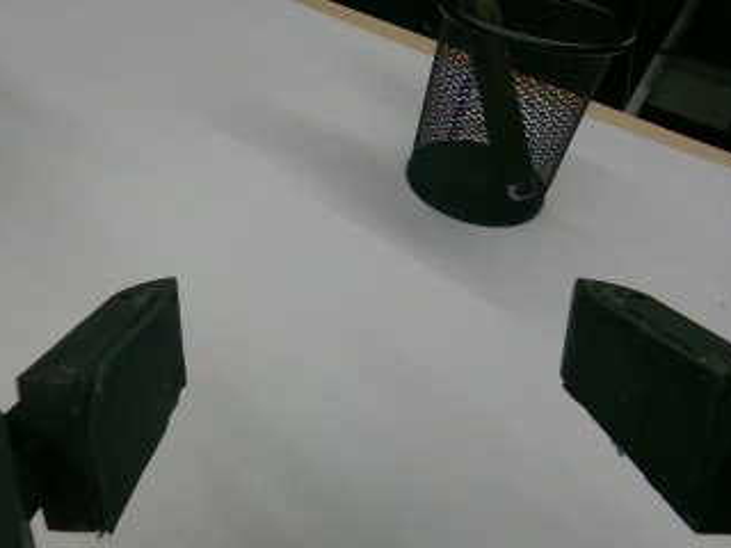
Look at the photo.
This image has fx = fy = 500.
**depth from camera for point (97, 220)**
around 23.3cm

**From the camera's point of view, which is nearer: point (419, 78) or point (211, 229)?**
point (211, 229)

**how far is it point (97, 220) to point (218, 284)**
around 7.4cm

